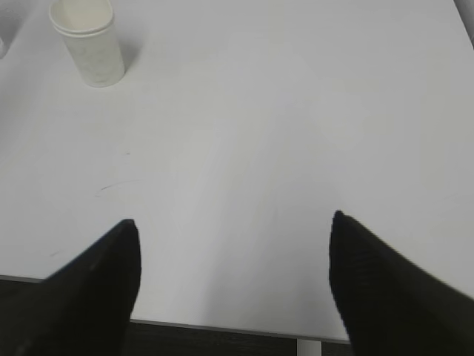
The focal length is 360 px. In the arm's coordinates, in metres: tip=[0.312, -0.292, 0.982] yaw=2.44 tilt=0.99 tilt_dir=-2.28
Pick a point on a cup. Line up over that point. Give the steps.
Cup: at (84, 21)
Going straight down, the gripper lands at: (227, 333)
Gap right in the picture ≈ -0.168 m
Gap up in the picture ≈ 0.333 m
Picture right, in the arm's axes = (cos(yaw), sin(yaw)) = (cos(2.44), sin(2.44)) = (-0.764, 0.645)
Picture up, in the arm's axes = (-sin(yaw), cos(yaw)) = (-0.645, -0.764)
Move = gap right · picture right + gap up · picture up = -0.168 · (-0.764, 0.645) + 0.333 · (-0.645, -0.764) = (-0.086, -0.363) m
New position = tip + move = (0.312, -0.292) + (-0.086, -0.363) = (0.226, -0.655) m
Length of the move = √((-0.086)² + (-0.363)²) = 0.373 m
Lined up to begin with (within 0.02 m)? 0.373 ≥ 0.02, so no
